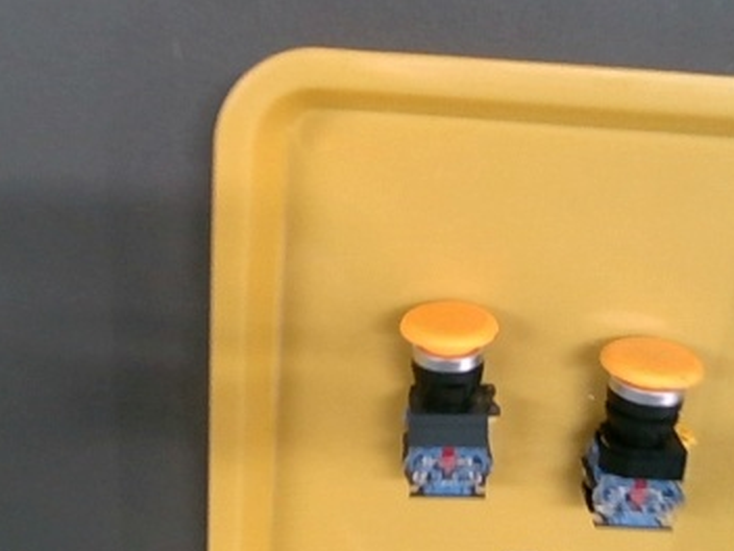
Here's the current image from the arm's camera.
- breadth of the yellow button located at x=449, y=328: 1.5 in
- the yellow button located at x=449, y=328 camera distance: 12.5 in
